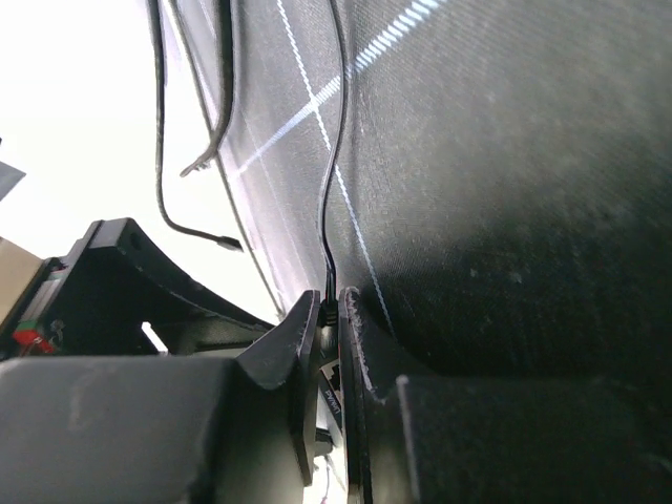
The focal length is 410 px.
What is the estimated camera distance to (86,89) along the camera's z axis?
77.3cm

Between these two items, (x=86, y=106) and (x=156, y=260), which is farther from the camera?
(x=86, y=106)

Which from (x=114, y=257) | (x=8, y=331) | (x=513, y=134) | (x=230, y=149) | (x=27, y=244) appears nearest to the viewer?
(x=513, y=134)

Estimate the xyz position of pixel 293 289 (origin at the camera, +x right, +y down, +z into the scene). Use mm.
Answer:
(-30, 26, 279)

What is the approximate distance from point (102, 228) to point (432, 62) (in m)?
0.156

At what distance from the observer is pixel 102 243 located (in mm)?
161

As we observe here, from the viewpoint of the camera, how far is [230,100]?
0.637 ft

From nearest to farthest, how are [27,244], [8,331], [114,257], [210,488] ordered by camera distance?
[210,488]
[8,331]
[114,257]
[27,244]

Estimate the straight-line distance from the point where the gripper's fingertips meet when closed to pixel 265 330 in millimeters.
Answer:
64

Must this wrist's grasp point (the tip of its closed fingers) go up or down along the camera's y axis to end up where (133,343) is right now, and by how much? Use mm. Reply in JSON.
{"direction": "down", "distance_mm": 23}

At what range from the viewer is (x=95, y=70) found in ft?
2.540

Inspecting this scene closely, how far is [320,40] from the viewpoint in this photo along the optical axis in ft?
0.308

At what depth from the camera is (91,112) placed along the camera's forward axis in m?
0.780

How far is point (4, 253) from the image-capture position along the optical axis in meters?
0.140

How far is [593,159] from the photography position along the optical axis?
44 millimetres

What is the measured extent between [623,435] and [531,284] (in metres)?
0.032

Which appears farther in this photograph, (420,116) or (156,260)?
(156,260)

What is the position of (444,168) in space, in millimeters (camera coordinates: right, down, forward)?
(18, -14, 69)

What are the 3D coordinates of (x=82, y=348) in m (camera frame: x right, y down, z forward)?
(-0.093, 0.035, 0.149)

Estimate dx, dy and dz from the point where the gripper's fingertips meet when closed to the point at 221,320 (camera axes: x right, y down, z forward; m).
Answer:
(-0.051, 0.014, 0.041)

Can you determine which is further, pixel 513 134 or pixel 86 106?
pixel 86 106

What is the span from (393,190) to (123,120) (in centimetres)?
86.3

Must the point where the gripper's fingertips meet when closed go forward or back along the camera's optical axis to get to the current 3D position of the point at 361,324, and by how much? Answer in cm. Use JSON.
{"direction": "back", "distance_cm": 4.1}

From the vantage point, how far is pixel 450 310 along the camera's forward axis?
0.284 feet

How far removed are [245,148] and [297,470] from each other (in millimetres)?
208

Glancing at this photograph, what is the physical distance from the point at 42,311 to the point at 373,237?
0.370 ft

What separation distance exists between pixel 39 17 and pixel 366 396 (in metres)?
0.973
